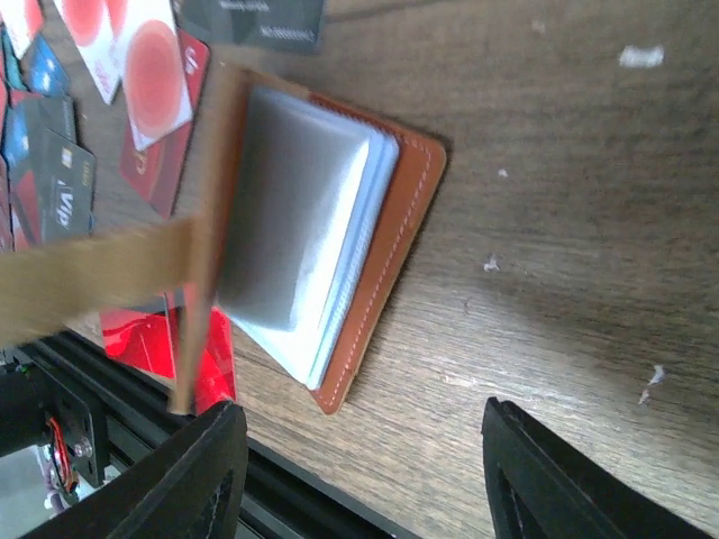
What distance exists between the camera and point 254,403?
0.205 metres

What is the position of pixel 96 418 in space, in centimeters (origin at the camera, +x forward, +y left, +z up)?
(30.6, 18.4, -10.5)

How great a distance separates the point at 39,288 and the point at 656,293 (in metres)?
0.139

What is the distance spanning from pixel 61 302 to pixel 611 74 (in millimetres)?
136

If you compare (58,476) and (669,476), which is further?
(58,476)

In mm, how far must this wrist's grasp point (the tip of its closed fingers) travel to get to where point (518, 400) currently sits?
56

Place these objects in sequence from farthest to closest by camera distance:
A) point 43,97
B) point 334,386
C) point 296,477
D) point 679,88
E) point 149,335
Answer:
point 43,97 → point 149,335 → point 296,477 → point 334,386 → point 679,88

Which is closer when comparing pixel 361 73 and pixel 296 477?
pixel 361 73

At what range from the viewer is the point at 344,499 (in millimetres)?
185

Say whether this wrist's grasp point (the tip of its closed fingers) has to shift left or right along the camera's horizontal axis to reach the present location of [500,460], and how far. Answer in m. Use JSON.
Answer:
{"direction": "right", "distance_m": 0.028}

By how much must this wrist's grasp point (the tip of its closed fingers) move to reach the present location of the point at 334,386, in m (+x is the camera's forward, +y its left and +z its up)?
(0.069, 0.010, -0.010)

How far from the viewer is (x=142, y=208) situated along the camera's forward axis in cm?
23.9

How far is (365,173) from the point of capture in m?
0.123

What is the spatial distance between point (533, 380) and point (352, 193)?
74 millimetres

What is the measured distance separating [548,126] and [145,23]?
0.198 m

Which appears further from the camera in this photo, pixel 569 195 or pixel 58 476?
pixel 58 476

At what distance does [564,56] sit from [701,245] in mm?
54

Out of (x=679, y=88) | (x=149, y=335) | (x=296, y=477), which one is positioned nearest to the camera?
(x=679, y=88)

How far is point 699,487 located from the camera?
10.4 centimetres

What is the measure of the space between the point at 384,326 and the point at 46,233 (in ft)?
0.926

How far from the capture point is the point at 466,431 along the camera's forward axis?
0.139 m

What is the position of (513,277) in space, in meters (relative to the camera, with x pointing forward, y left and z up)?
(0.123, -0.044, -0.002)

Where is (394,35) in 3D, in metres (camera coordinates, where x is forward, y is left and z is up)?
(0.133, -0.011, 0.072)

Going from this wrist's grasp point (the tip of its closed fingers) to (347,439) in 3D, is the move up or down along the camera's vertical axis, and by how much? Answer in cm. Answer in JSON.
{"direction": "down", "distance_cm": 3.2}

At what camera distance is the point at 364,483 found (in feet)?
0.557

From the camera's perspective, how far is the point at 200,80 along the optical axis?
0.627 ft

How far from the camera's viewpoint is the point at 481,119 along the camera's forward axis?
0.121 metres
